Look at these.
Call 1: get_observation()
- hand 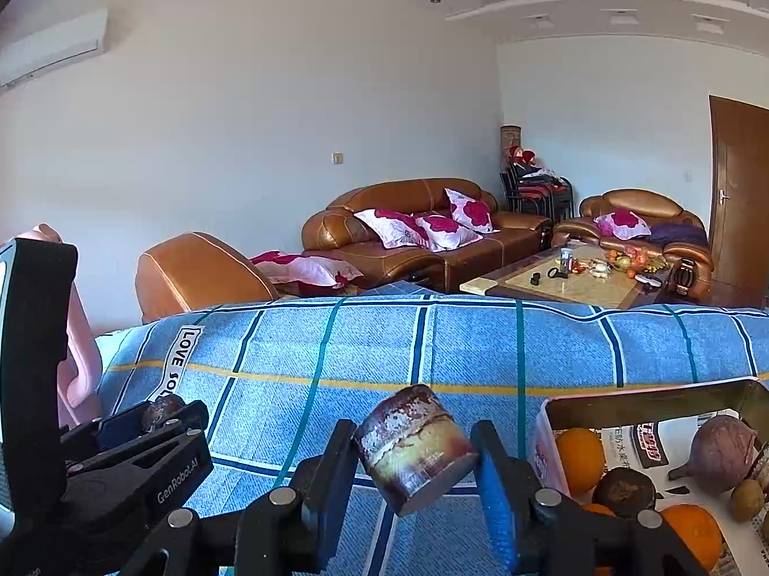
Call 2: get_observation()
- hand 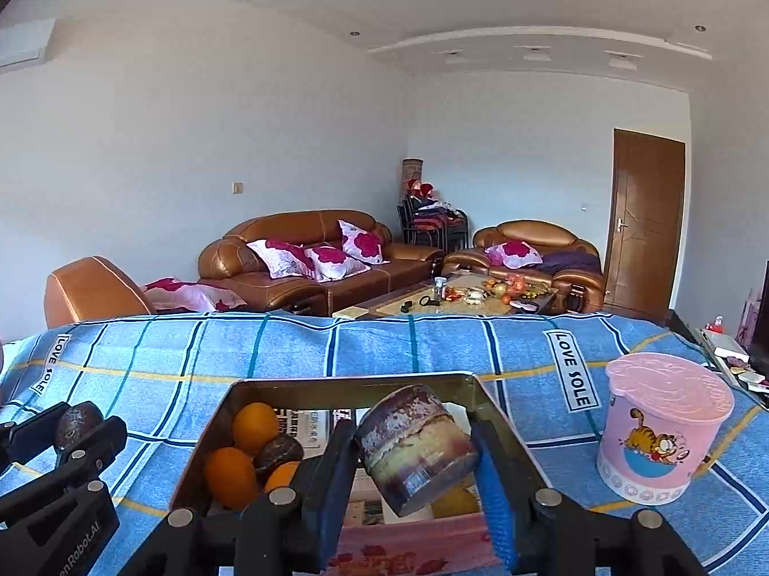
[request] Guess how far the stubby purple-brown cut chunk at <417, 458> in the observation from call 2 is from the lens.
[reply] approx. 92 millimetres
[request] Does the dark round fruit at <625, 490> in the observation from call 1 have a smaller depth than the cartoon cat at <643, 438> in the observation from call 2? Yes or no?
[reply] yes
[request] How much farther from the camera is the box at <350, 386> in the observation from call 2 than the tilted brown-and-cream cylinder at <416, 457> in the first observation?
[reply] 184 millimetres
